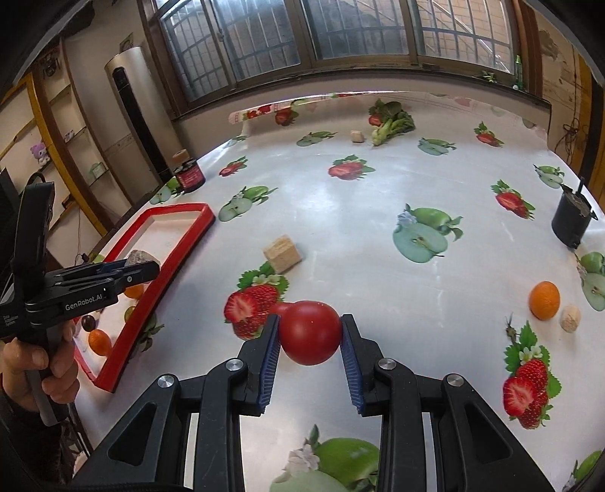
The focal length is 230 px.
Is the measured width of the tan wafer block at (282, 255) above 1 cm? True or false?
True
i want the red tomato at (309, 327) where the tan wafer block at (282, 255) is. how far left/right, up/down and forward/back in camera terms? Measure in cm.
left: 2.6, up: 3.5, forward: 12.4
